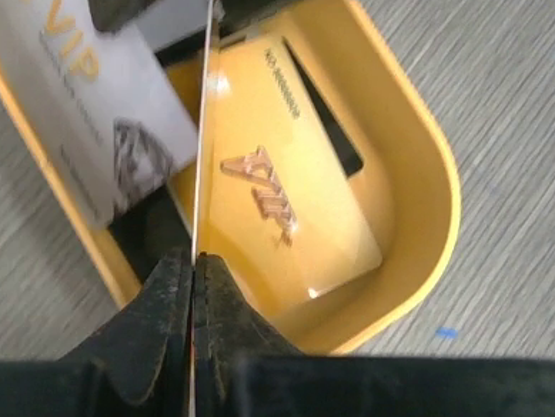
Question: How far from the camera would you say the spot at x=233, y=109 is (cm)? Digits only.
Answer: 20.0

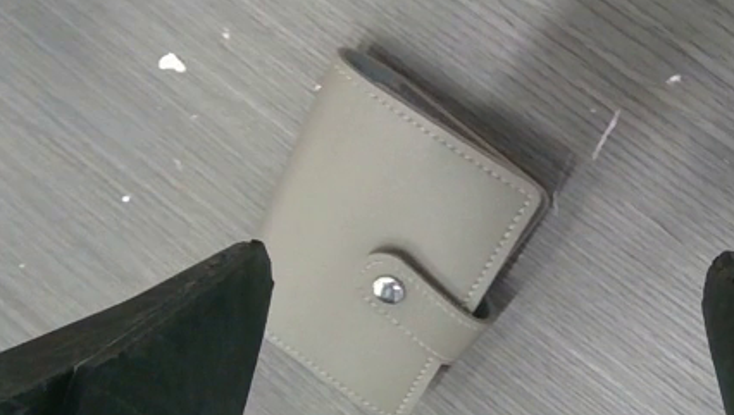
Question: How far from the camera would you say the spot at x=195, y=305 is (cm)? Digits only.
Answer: 12.2

